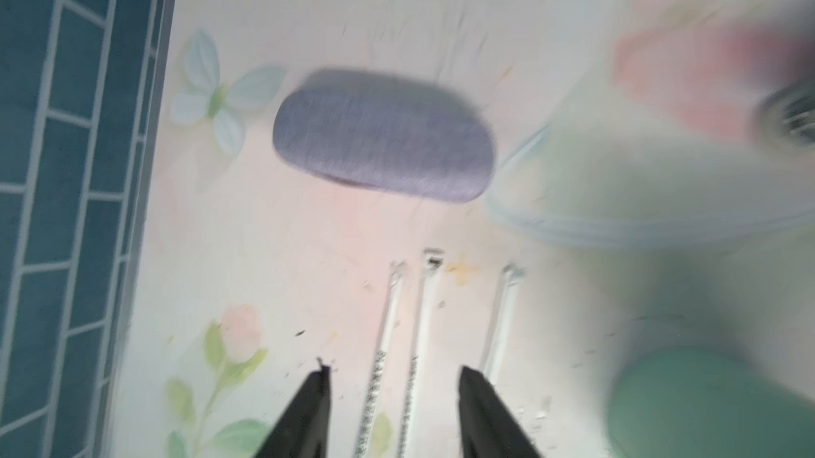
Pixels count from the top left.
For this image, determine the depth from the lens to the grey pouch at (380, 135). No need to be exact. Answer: About 22 cm.
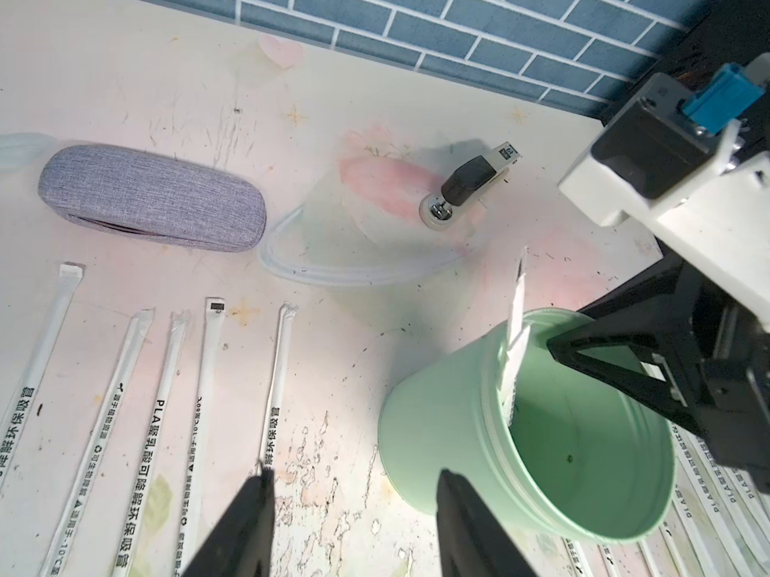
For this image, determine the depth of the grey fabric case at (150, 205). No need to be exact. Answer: About 29 cm.
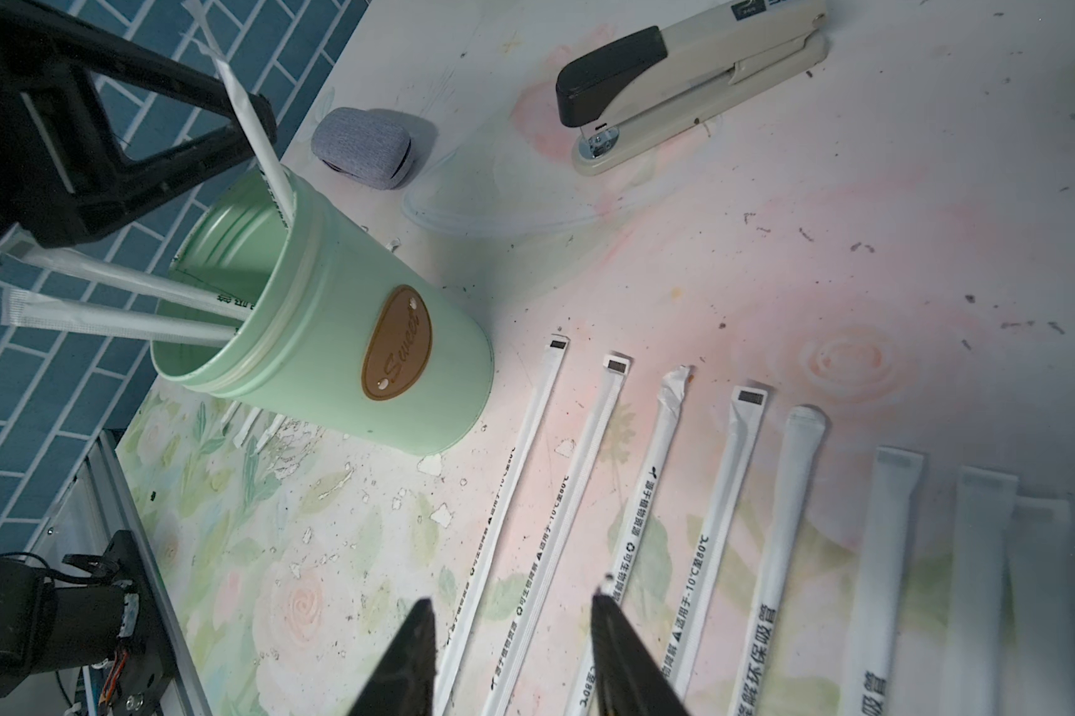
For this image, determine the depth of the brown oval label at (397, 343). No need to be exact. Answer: About 22 cm.
